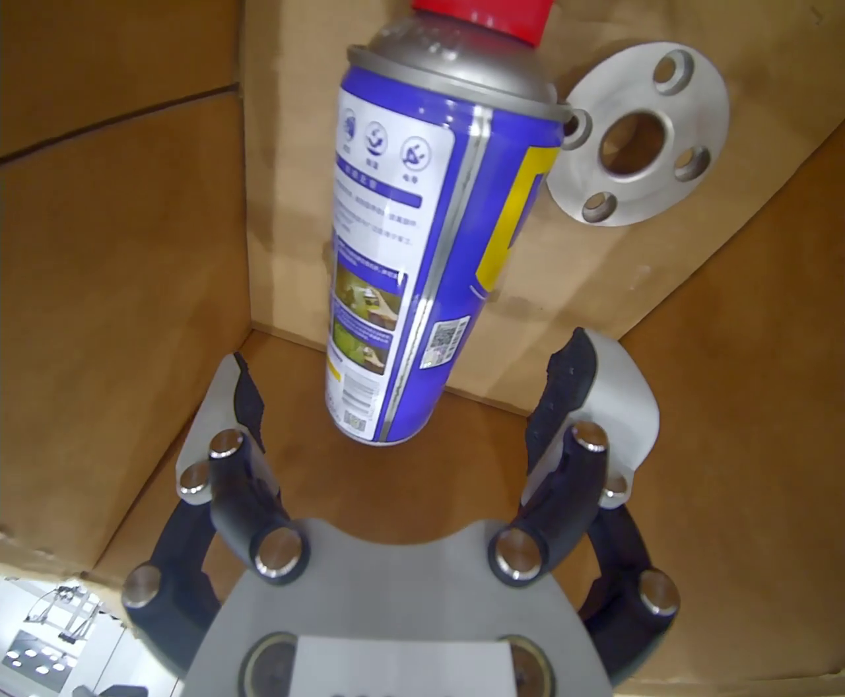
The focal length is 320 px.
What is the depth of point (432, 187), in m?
0.074
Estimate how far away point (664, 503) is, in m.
0.124
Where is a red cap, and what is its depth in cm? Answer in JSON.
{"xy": [517, 18], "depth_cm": 6.4}
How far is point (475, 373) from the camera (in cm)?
21.5
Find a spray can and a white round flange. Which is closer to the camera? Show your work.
Spray can: at (450, 117), depth ≈ 6.4 cm
White round flange: at (690, 105), depth ≈ 8.5 cm
Depths: 6.4 < 8.5
Answer: spray can
